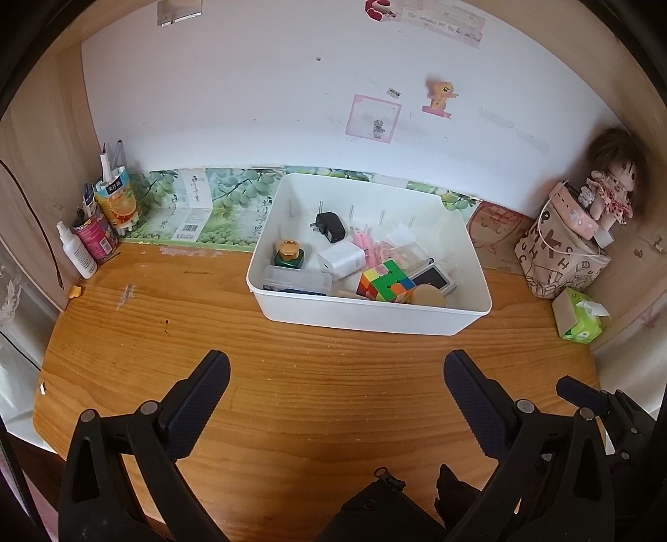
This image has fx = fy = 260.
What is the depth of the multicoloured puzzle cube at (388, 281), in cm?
35.8
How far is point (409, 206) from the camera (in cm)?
45.0
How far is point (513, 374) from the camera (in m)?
0.325
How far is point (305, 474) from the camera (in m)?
0.230
